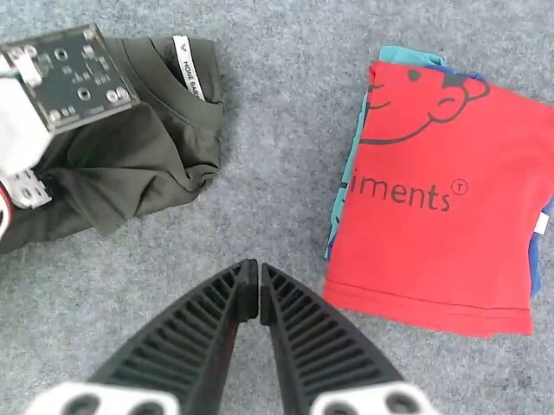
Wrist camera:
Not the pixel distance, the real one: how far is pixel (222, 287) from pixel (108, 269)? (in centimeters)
approximately 19.2 cm

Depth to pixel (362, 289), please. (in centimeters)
approximately 26.5 cm

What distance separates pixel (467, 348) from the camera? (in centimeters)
approximately 32.1 cm

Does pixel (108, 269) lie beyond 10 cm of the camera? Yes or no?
yes

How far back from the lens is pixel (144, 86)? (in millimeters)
approximately 273 mm

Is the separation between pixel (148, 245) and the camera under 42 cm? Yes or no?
yes

